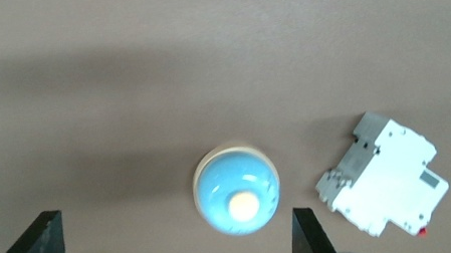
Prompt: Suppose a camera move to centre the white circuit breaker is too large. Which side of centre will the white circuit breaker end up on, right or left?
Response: Left.

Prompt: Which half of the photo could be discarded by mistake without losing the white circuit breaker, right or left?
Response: Left.

